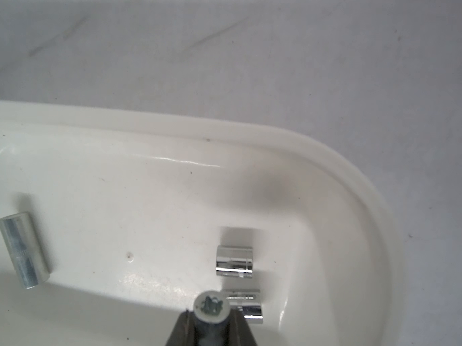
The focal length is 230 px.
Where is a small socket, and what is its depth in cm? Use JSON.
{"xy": [210, 327], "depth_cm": 7.9}
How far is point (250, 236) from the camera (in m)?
0.136
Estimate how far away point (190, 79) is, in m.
0.127
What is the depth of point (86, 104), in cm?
13.7
